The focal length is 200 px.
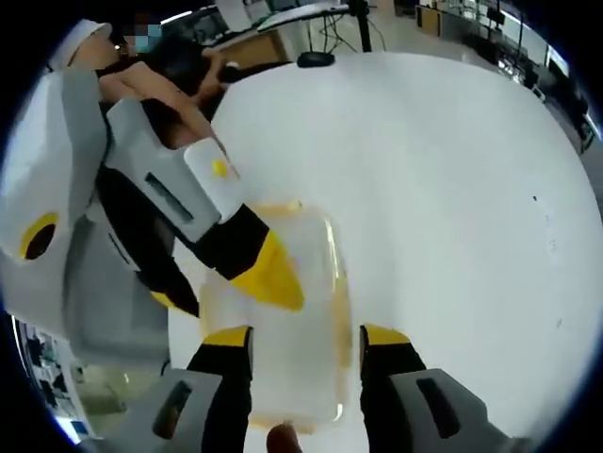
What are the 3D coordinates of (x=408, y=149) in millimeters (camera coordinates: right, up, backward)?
(139, 110, -224)

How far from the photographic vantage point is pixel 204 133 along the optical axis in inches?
2.82

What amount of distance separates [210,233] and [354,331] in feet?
0.538

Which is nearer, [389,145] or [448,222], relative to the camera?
[448,222]

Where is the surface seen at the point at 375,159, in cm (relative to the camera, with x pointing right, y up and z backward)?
(9.0, 9.1, -23.0)

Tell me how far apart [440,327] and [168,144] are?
24.2 centimetres

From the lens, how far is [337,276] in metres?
0.194

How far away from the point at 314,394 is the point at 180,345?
191mm

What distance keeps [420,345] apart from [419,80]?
0.468 metres

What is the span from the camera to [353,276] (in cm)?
19.0

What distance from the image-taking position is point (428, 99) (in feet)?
0.825

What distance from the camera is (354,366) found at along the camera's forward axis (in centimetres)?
15.7

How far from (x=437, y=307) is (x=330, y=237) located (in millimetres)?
137

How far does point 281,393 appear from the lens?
0.528 feet

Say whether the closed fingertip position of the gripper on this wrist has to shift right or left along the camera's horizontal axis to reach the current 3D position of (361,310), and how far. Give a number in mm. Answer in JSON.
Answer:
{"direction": "right", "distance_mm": 44}

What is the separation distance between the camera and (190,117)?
0.066 meters

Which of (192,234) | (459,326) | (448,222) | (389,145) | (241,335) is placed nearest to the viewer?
(192,234)

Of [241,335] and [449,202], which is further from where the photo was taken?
[449,202]

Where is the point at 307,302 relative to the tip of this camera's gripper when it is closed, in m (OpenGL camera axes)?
(-0.008, -0.016, -0.064)

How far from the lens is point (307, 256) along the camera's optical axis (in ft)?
0.685

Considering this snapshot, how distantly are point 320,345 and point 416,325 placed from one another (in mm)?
97

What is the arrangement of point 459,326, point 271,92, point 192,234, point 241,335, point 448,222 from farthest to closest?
point 271,92 > point 448,222 > point 459,326 > point 241,335 > point 192,234

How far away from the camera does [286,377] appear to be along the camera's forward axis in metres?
0.167

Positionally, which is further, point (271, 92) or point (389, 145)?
point (271, 92)

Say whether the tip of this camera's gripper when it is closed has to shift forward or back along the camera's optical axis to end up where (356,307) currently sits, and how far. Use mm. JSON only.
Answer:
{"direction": "forward", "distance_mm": 51}

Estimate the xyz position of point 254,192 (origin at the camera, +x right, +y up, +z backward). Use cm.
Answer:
(-6.6, 5.3, -25.7)

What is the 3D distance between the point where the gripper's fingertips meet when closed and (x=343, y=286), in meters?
0.067
